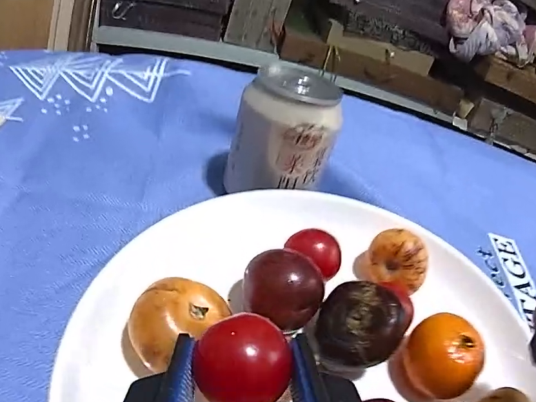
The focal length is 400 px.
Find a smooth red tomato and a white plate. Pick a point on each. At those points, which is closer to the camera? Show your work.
Smooth red tomato: at (243, 362), depth: about 10.5 cm
White plate: at (91, 340), depth: about 14.8 cm
Compare the depths: 10.5 < 14.8
Closer to the camera: smooth red tomato
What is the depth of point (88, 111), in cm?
30.5
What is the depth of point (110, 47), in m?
1.089
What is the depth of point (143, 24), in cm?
103.3
